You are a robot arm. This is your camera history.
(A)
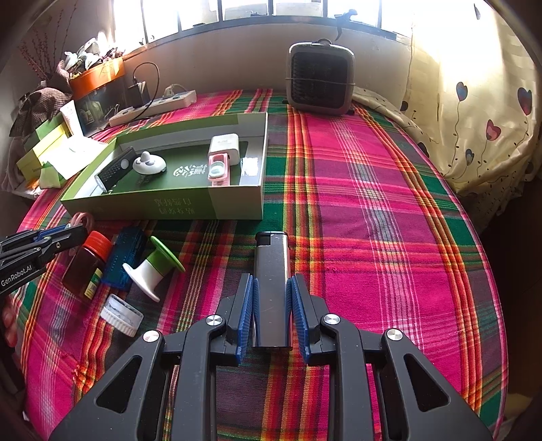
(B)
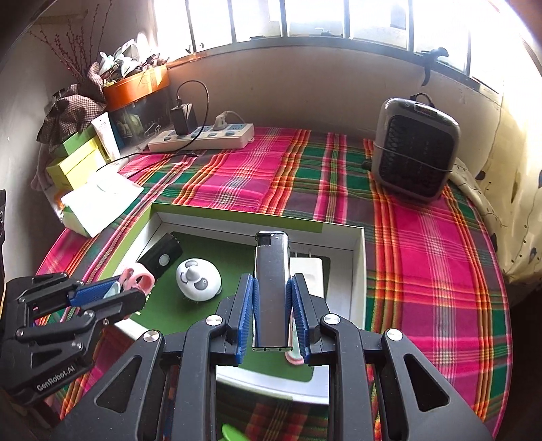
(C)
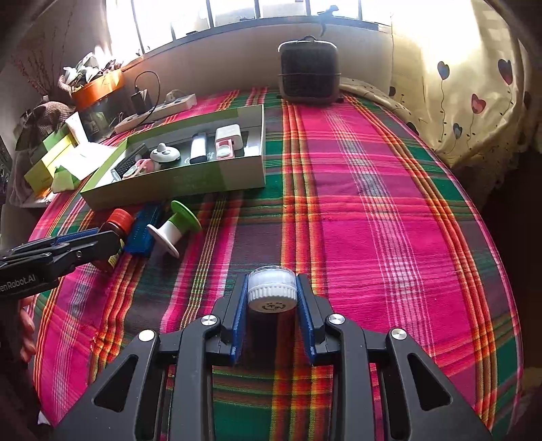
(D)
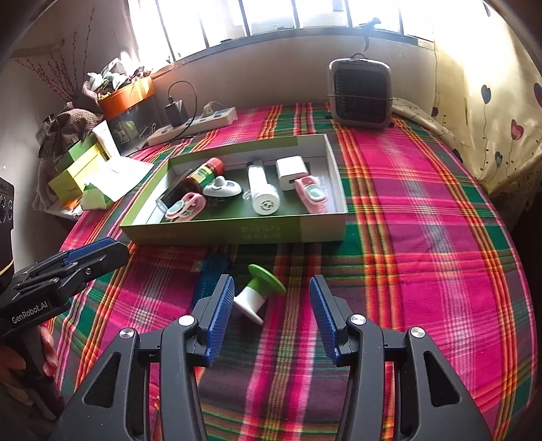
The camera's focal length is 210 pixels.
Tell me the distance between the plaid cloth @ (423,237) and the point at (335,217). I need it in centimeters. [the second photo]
About 11.9 centimeters.
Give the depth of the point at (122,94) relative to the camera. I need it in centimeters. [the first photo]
Its depth is about 49.1 centimeters.
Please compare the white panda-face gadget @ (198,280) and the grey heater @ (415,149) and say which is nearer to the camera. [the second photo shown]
It's the white panda-face gadget.
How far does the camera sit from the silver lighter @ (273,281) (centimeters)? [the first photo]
Close to 12.2 centimeters.
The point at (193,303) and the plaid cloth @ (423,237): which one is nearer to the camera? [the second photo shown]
It's the point at (193,303).
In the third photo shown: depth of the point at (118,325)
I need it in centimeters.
It's about 11.5 centimeters away.
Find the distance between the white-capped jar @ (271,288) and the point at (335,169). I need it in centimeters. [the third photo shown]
~15.0 centimeters
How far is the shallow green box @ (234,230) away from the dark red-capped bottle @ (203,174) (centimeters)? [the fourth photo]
Looks like 10.5 centimeters.
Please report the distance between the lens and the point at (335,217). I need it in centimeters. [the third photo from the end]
I'd say 23.7 centimeters.
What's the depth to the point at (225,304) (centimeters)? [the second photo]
9.2 centimeters from the camera.
